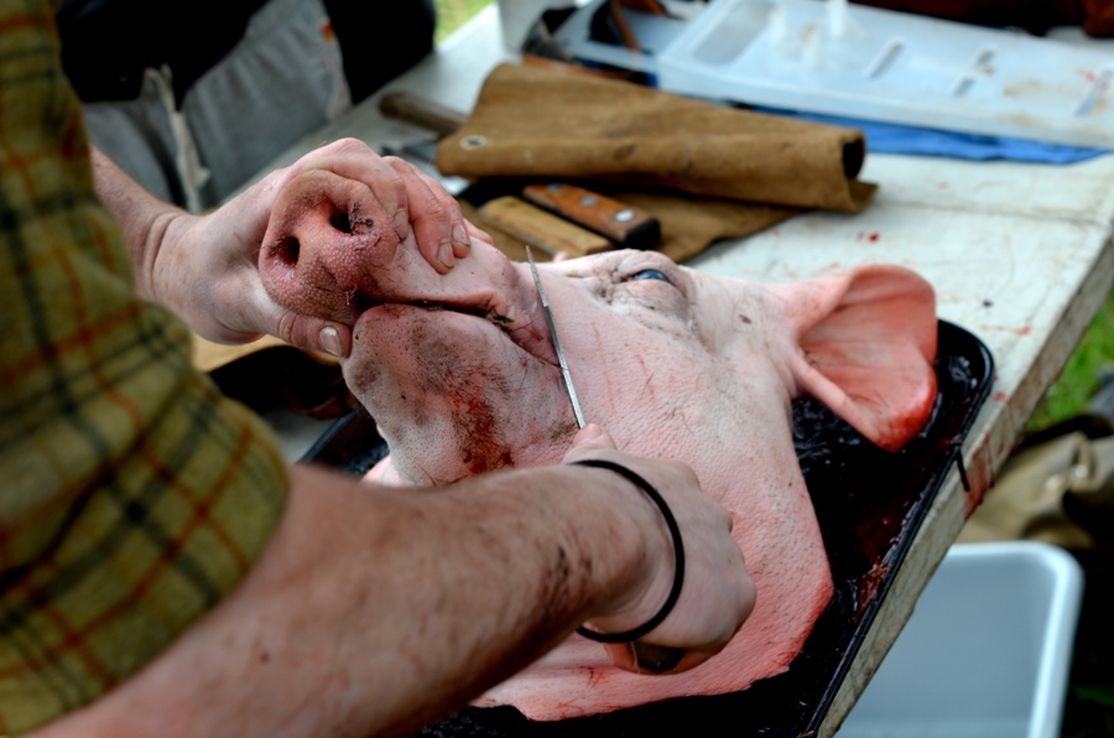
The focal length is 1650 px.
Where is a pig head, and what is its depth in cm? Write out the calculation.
Position in the image: (626, 383)
Endpoints: (265, 279), (899, 447)
Span in the image = √((899 − 265)² + (447 − 279)²) = 656 px
Physical span ≈ 37.0 cm
Distance from the camera = focal length × physical span ÷ span in the image = 1650 × 37.0 ÷ 656 = 93.1 cm
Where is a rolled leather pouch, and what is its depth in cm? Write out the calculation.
Position in the image: (652, 143)
Endpoints: (467, 120), (872, 187)
Span in the image = √((872 − 467)² + (187 − 120)²) = 411 px
Physical span ≈ 36.6 cm
Distance from the camera = focal length × physical span ÷ span in the image = 1650 × 36.6 ÷ 411 = 146.9 cm
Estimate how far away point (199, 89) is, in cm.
172.0
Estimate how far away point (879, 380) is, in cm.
110.8
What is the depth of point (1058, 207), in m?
1.405
